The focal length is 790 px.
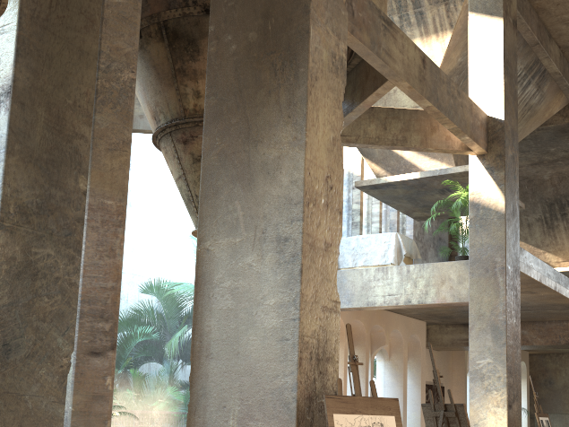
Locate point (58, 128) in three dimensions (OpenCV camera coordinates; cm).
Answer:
(-249, -92, 888)

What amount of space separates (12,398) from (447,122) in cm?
708

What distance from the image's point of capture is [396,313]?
60.9ft

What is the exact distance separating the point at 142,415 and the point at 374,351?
34.0 metres

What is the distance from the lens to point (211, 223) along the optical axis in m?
6.78

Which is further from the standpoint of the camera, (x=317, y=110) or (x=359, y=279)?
(x=359, y=279)

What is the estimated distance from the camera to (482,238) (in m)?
12.6

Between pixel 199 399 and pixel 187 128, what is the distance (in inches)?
170

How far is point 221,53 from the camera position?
282 inches

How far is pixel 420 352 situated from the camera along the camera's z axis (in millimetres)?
19552

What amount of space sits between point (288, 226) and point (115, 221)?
145cm

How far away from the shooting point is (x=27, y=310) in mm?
8396

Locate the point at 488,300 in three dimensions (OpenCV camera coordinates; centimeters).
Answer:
(323, 138, 1230)

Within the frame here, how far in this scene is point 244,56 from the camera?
700 cm

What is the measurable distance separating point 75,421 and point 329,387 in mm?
2028

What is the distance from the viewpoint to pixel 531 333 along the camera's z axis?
1901 cm

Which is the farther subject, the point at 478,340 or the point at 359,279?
the point at 359,279

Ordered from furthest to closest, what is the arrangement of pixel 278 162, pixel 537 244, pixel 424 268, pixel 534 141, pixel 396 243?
pixel 537 244, pixel 534 141, pixel 396 243, pixel 424 268, pixel 278 162

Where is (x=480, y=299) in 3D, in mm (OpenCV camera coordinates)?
(3123, 1361, 12384)

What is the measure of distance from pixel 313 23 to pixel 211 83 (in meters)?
1.08

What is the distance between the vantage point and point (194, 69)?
9659 mm

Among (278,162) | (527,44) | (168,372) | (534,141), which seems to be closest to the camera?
(278,162)

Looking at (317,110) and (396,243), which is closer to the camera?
(317,110)
